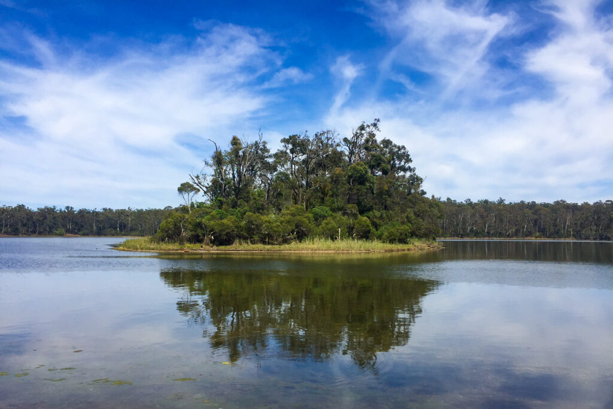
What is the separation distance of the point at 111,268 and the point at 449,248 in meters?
47.3

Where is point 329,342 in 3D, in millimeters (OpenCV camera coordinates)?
(516, 3085, 9352)

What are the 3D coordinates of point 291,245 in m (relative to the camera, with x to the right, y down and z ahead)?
(-1.61, 4.47, 45.84)

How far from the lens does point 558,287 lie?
1922 cm

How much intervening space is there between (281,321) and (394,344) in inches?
132

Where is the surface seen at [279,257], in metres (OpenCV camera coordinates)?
(-2.37, 4.68, 37.06)

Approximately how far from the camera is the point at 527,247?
221 ft

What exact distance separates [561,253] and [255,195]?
38871 millimetres

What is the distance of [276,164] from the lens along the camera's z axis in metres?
59.7

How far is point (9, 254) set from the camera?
37906 millimetres

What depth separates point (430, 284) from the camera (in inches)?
771

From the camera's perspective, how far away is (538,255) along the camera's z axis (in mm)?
43000

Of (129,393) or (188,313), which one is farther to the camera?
(188,313)

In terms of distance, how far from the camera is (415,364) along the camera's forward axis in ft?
26.1

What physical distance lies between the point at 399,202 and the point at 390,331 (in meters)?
53.8

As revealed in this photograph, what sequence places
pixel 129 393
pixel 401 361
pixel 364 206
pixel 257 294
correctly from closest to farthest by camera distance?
pixel 129 393 → pixel 401 361 → pixel 257 294 → pixel 364 206

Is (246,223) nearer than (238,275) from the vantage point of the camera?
No

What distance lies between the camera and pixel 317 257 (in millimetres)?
37750

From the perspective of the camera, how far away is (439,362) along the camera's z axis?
8117mm

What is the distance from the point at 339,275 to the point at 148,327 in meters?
13.7

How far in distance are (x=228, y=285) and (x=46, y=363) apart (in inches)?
413

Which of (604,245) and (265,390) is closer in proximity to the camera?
(265,390)

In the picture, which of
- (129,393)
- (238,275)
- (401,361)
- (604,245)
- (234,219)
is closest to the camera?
(129,393)
